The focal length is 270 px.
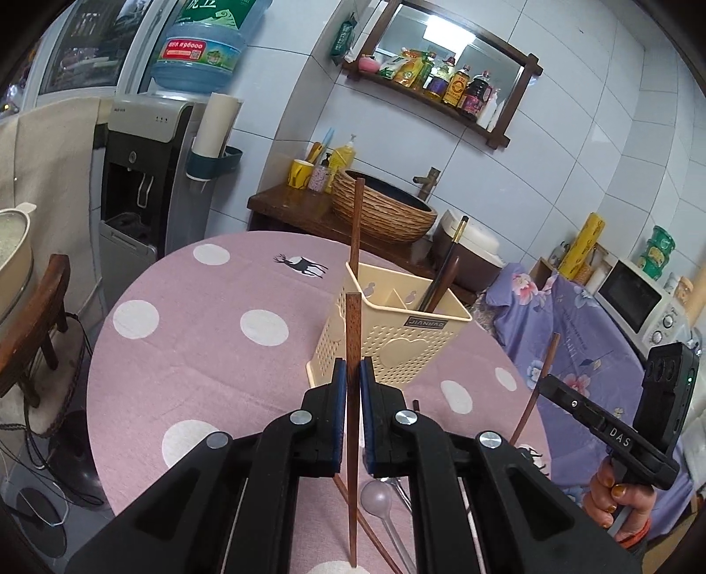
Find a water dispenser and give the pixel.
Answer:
(140, 190)

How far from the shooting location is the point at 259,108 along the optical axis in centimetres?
64.2

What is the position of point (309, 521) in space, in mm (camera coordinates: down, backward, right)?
(204, -180, -41)

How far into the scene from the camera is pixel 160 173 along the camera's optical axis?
0.50 metres

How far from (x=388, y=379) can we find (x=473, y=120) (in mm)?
1037

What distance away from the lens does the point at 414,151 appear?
3.337ft

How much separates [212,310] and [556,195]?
1463 millimetres

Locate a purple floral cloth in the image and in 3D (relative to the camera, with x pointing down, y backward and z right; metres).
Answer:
[565, 317], at (0.089, -0.878, 0.887)

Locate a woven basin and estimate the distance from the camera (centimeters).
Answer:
(384,212), 75.5 centimeters

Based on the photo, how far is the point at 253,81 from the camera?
1.938 feet

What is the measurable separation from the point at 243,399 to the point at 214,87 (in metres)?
0.79

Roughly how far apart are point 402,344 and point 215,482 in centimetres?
23.2

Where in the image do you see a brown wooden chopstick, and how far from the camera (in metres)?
[353,326], 0.109 metres

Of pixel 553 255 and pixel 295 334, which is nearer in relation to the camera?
pixel 295 334

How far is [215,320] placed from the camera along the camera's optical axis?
0.33 m

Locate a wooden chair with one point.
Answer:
[40, 309]

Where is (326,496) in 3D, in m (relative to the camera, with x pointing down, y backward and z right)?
(0.192, -0.208, -0.026)

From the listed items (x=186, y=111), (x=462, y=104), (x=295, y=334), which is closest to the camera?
(x=295, y=334)

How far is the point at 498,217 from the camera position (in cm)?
111.4

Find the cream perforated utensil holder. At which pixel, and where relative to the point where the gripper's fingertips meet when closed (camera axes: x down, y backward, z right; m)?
(410,348), offset (0.020, -0.146, 0.059)

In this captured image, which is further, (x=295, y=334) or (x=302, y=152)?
(x=302, y=152)

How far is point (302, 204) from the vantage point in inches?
32.88

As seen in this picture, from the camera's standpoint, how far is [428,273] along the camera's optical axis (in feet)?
2.62
